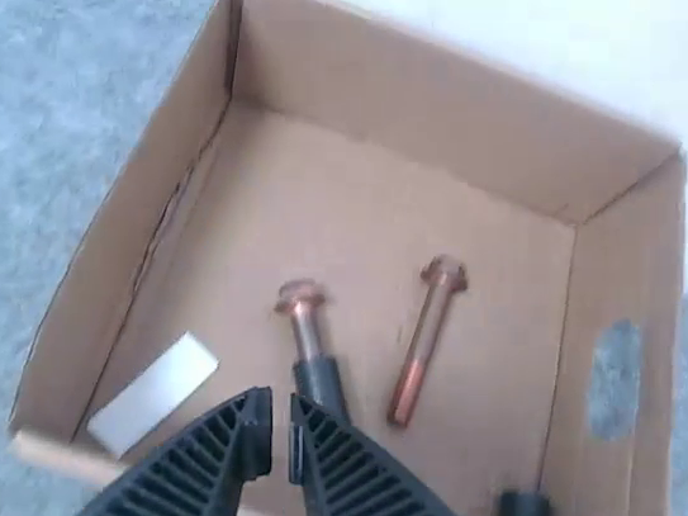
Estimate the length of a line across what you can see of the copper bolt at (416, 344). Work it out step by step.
Actual size ≈ 7.0 cm
Edges: (388, 411), (453, 258)
Size in pixels = √((453 − 388)² + (411 − 258)²) = 166 px
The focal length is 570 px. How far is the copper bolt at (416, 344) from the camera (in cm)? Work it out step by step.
Distance from the camera = focal length × actual size ÷ size in pixels = 570 × 7.0 ÷ 166 = 24.0 cm
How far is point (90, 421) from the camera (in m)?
0.209
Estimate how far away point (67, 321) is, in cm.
16.9
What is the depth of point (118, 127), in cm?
24.7
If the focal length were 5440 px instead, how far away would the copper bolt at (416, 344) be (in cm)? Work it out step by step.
Distance from the camera = focal length × actual size ÷ size in pixels = 5440 × 7.0 ÷ 166 = 229.4 cm
